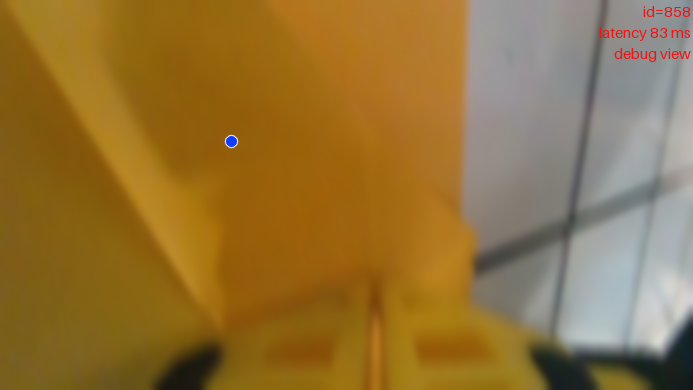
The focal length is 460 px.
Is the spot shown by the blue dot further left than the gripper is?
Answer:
yep
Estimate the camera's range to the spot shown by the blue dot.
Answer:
roughly 6.8 cm
